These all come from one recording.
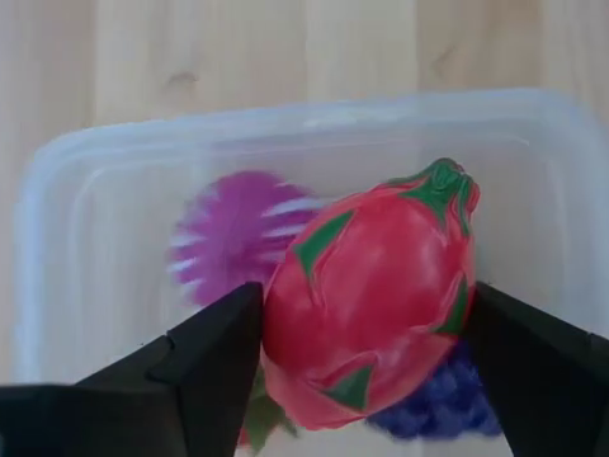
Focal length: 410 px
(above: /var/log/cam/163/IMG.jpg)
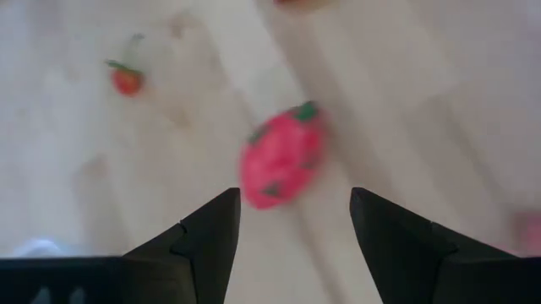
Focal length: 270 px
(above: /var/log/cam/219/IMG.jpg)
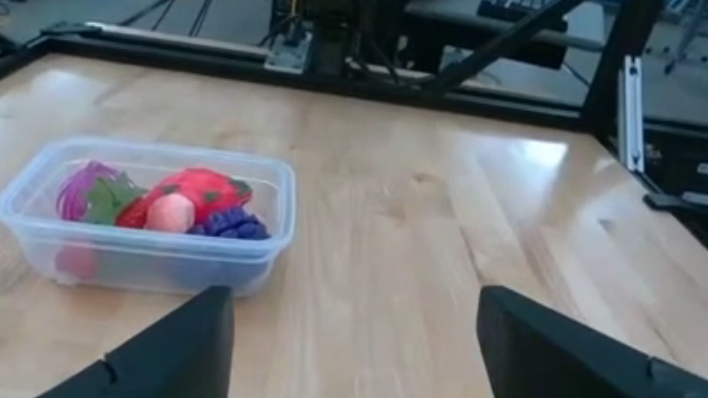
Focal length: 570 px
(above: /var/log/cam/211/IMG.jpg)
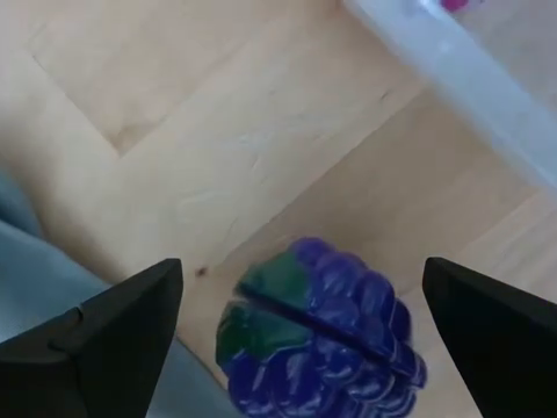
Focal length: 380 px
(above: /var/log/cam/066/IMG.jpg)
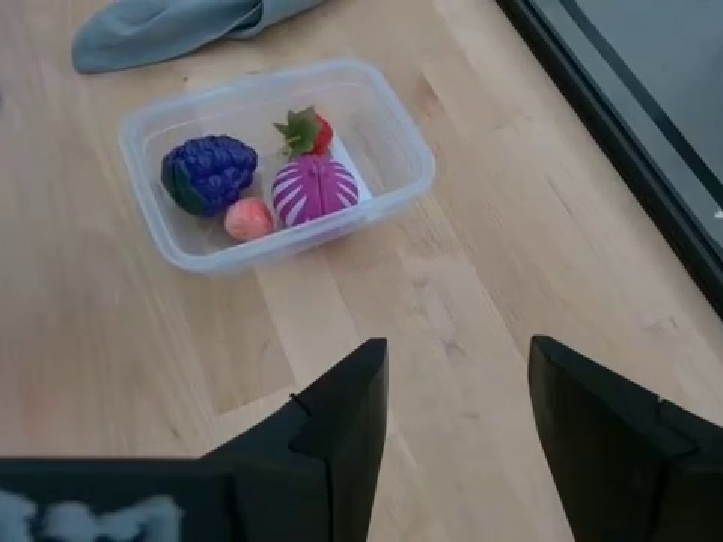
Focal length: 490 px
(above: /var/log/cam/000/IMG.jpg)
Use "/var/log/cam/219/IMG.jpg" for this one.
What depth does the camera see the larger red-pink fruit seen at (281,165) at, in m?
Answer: 0.155 m
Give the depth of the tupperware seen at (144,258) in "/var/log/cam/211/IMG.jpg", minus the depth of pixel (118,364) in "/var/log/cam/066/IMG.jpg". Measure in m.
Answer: 0.247 m
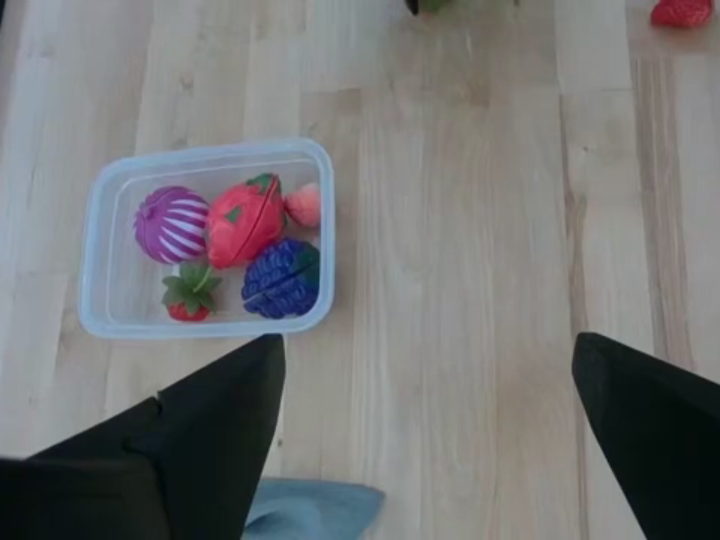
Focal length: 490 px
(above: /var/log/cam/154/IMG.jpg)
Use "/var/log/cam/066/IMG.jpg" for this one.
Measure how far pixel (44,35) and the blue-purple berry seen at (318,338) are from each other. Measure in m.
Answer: 0.124 m
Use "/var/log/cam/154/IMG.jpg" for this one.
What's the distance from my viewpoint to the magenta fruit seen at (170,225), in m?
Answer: 0.334 m
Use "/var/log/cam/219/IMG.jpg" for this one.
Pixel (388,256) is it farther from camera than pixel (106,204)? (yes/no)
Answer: No
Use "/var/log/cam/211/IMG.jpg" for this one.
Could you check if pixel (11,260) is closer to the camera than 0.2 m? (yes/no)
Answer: No
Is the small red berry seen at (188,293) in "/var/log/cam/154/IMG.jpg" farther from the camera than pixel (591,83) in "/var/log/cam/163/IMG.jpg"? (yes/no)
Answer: Yes
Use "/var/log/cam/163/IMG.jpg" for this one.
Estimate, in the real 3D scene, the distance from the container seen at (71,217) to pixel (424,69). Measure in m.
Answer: 0.164 m
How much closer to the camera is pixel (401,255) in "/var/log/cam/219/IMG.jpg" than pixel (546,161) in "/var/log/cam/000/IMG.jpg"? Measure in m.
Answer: 0.312 m
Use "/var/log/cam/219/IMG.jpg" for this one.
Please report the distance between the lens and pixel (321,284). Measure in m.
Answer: 0.184 m
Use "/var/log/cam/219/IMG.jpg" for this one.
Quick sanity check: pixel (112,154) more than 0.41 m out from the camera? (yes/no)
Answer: No
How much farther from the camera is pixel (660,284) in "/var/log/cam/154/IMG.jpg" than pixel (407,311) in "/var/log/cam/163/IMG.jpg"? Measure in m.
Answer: 0.202 m
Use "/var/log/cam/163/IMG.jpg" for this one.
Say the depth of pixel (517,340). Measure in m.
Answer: 0.078 m
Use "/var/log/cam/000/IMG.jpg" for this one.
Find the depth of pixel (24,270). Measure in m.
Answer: 0.319 m
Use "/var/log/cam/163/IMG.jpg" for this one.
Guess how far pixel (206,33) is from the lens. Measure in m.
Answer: 0.180 m
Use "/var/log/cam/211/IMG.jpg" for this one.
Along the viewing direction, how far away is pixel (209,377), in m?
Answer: 0.084 m
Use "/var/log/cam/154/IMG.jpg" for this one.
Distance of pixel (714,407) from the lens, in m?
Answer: 0.066 m
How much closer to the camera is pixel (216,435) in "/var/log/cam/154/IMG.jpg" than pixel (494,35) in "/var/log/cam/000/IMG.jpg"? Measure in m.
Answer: 0.370 m
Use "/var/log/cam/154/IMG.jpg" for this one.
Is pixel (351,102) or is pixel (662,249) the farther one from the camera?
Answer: Pixel (351,102)
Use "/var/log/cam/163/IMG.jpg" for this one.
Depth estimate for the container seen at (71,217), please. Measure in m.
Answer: 0.186 m
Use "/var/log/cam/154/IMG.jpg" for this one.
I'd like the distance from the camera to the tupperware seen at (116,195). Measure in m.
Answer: 0.346 m
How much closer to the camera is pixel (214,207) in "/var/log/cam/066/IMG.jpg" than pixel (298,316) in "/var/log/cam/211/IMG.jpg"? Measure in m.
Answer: 0.226 m
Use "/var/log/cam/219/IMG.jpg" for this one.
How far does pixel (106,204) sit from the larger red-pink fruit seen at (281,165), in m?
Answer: 0.184 m
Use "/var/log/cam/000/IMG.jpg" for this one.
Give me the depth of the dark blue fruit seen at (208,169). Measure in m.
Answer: 0.307 m
